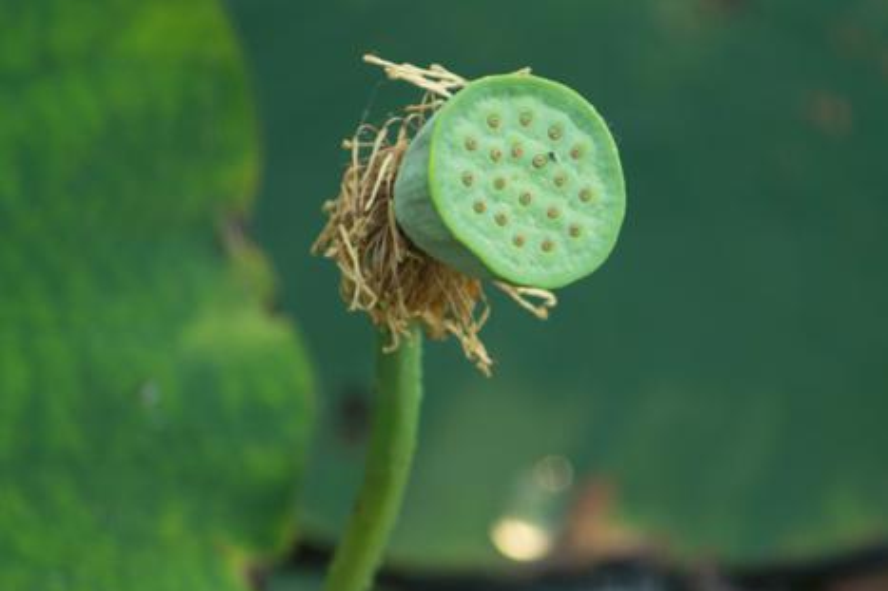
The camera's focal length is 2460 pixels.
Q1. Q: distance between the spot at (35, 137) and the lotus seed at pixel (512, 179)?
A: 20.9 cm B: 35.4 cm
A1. B

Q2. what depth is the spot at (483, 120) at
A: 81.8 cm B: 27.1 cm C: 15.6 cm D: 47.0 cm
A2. A

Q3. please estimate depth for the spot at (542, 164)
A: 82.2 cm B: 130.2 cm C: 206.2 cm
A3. A

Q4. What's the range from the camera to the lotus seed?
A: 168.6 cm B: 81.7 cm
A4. B

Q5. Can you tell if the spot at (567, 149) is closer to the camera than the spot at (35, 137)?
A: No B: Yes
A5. B

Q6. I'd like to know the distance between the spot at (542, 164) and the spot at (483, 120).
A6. 2.5 cm

